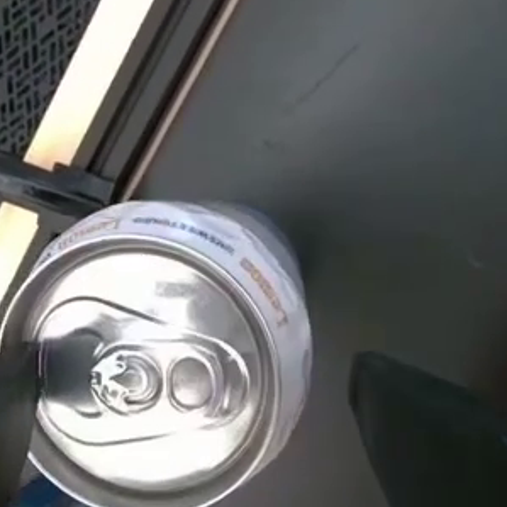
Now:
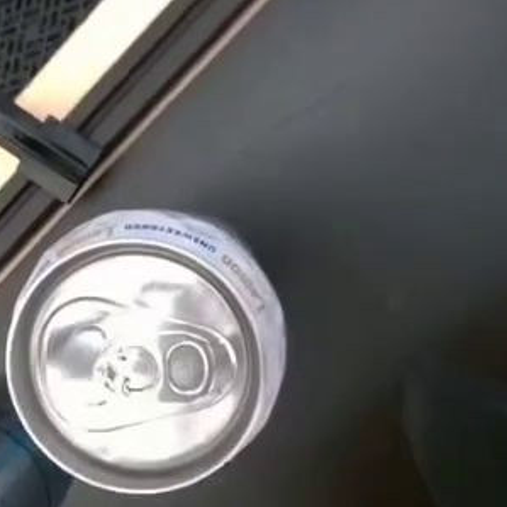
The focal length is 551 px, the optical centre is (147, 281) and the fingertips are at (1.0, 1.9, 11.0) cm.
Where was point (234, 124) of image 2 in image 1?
[247, 119]
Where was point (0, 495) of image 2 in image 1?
out of view
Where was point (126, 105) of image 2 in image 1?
[131, 130]
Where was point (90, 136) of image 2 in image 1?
[101, 172]
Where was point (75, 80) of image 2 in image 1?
[76, 120]
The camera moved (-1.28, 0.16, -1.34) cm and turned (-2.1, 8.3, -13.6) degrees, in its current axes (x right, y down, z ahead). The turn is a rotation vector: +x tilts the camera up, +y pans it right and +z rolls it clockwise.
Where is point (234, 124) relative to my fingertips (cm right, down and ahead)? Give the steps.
Match in image 1: (247, 119)
Lens distortion: small
Corrected for the turn = (247, 119) rotated by (2.1, -8.3, 13.6) degrees = (205, 119)
Shift in x = 205 − 234 = -29 px
Pixels from centre = 205 − 147 = 58 px
Depth = (focal length × move right − pixels from centre × move ahead) / shift = (551 × (-1.28) − 58 × (-1.34)) / (-29) = (-705.28 − (-77.72)) / (-29) = -627.56 / (-29) = 21.6 cm
Right of the camera = (x − centre x) × depth / focal length = (234 − 147) × 21.6 / 551 = 3.4 cm
Down from the camera = (y − centre y) × depth / focal length = (124 − 281) × 21.6 / 551 = -6.2 cm
Offset = (right, down, depth) − fingertips = (3.4, -6.2, 21.6) − (1.0, 1.9, 11.0) = (2.4, -8.1, 10.6) cm
Between the fingers? no
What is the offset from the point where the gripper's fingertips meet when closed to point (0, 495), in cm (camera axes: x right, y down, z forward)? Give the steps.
Match in image 1: out of view, so can't triangulate
Depth by eye ≈ 15.0 cm
Right of the camera = (x − centre x) × depth / focal length = (0 − 147) × 15.0 / 551 = -4.0 cm
Down from the camera = (y − centre y) × depth / focal length = (495 − 281) × 15.0 / 551 = 5.8 cm
Offset = (right, down, depth) − fingertips = (-4.0, 5.8, 15.0) − (1.0, 1.9, 11.0) = (-5.0, 3.9, 4.0) cm
Between the fingers? no
